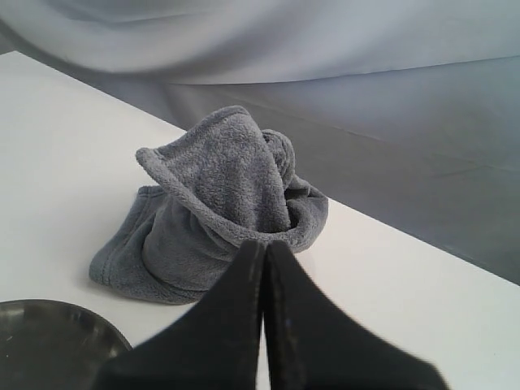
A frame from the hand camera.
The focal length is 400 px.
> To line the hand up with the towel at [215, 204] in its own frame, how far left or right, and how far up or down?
left by 1.6 inches; down by 3.1 inches
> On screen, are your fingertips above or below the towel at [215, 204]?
below
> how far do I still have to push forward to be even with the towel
9.6 inches
